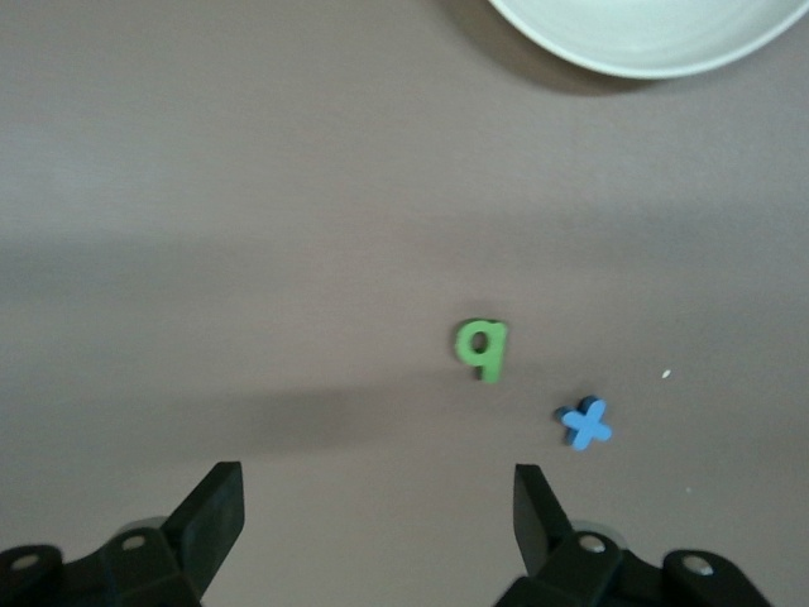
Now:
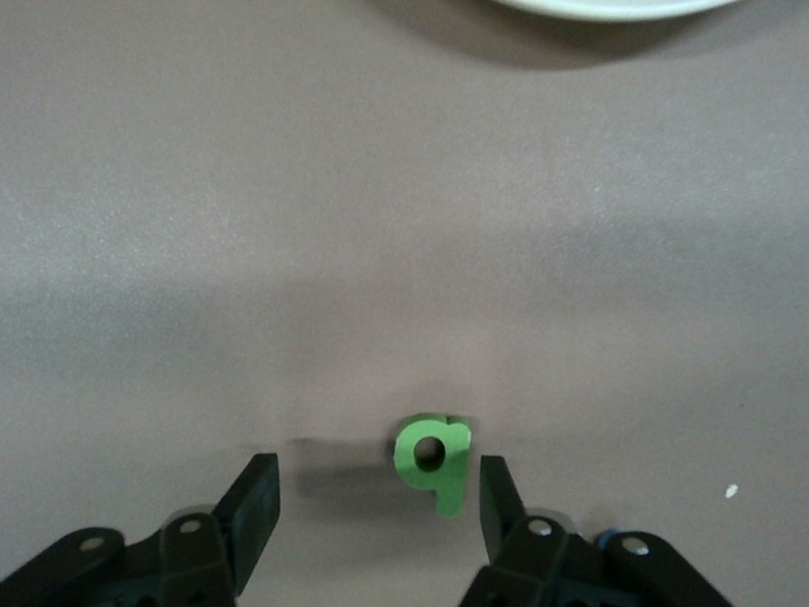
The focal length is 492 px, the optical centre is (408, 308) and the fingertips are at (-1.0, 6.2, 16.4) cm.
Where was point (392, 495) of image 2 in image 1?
[450, 368]
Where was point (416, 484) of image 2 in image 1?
[468, 361]
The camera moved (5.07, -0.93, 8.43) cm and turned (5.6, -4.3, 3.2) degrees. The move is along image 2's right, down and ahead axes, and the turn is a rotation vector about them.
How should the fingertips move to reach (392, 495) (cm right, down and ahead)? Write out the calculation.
Same point in image 1: (450, 368)
Lens distortion: small
Without the rotation = (450, 368) rotated by (-5.6, 4.3, -3.2) degrees = (493, 415)
Parallax in x = 493 - 392 = 101 px
Pixels from centre = 493 - 408 = 85 px
Depth = (focal length × move right - pixels from centre × move ahead) / parallax = (492 × 5.07 - 85 × 8.43) / 101 = (2494.44 - 716.55) / 101 = 1777.89 / 101 = 17.6 cm
Right of the camera = (x - centre x) × depth / focal length = (392 - 408) × 17.6 / 492 = -0.6 cm
Down from the camera = (y - centre y) × depth / focal length = (495 - 308) × 17.6 / 492 = 6.7 cm
From the fingertips = (right, down, depth) - fingertips = (-0.6, 6.7, 17.6) - (-1.0, 6.2, 16.4) = (0.4, 0.5, 1.2) cm
Between the fingers? maybe
